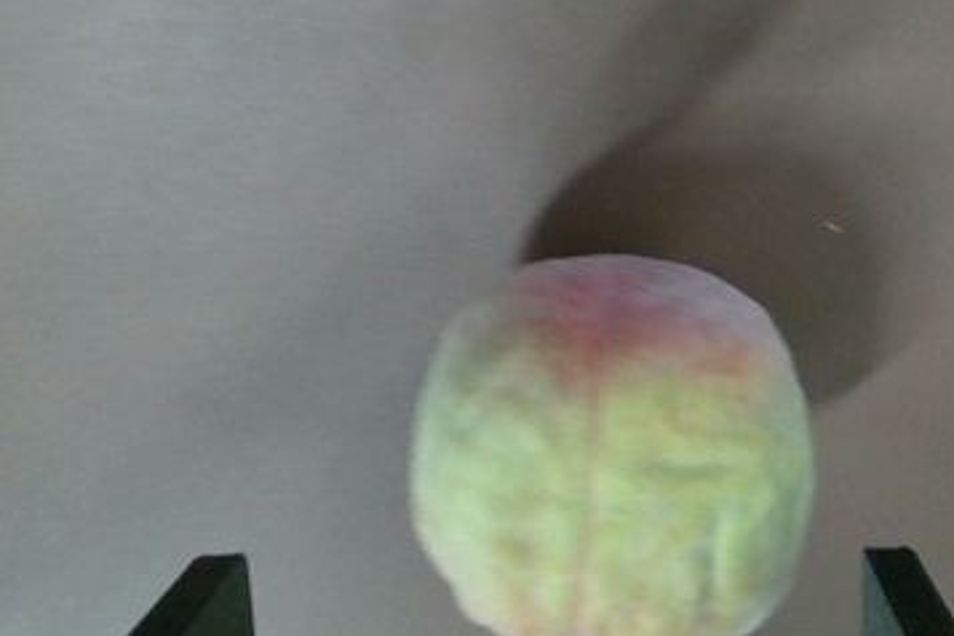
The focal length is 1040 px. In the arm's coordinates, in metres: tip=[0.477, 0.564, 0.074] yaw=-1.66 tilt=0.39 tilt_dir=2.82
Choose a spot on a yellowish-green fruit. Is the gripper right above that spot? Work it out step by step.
Yellowish-green fruit: at (613, 458)
Going straight down, the gripper lands at: (558, 570)
Error right in the image ≈ 0.007 m
Error up in the image ≈ 0.018 m
Image right, in the arm's axes = (cos(yaw), sin(yaw)) = (cos(-1.66), sin(-1.66)) = (-0.089, -0.996)
Image up, in the arm's axes = (-sin(yaw), cos(yaw)) = (0.996, -0.089)
Move = error right × image right + error up × image up = 0.007 × (-0.089, -0.996) + 0.018 × (0.996, -0.089) = (0.017, -0.009) m
Goal = tip + move = (0.477, 0.564) + (0.017, -0.009) = (0.494, 0.555) m
Distance to move = √(0.017² + (-0.009)²) = 0.019 m
Lined up (within 0.02 m)? 0.019 < 0.02, so yes
